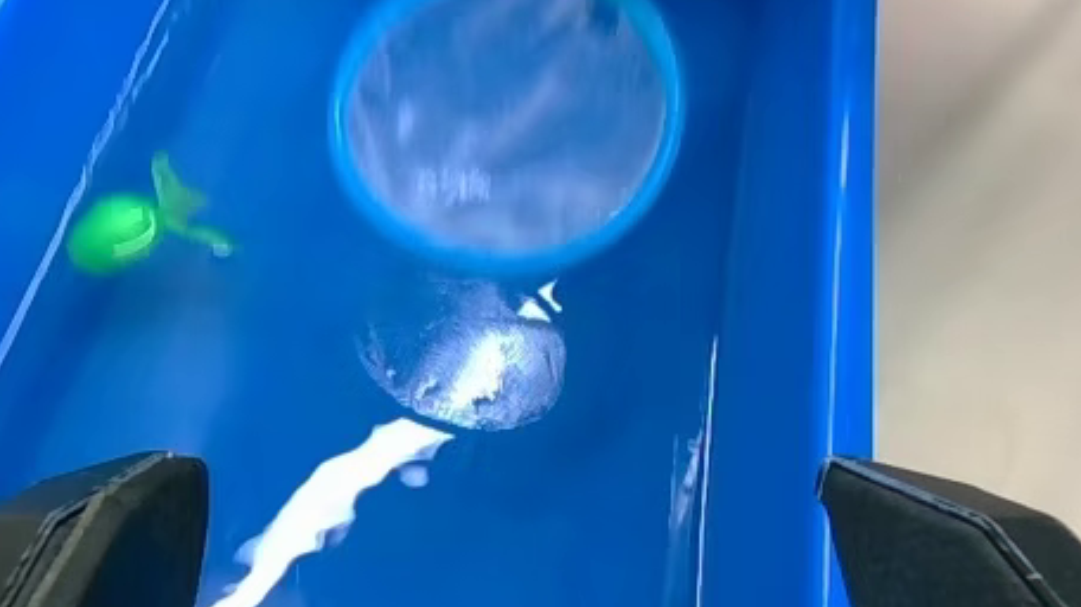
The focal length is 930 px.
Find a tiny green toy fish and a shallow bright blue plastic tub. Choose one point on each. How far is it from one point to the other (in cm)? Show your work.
Tiny green toy fish: at (119, 231), depth ≈ 21.1 cm
Shallow bright blue plastic tub: at (551, 546), depth ≈ 19.3 cm
Gap in the image plane ≈ 12.0 cm
Depth gap = 21.1 - 19.3 = 1.8 cm
Distance = √(gap in the image plane² + depth gap²) = √(12.0² + 1.8²) = 12.1 cm
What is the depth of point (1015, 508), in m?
0.07
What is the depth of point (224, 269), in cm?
21.7
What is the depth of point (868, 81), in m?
0.18
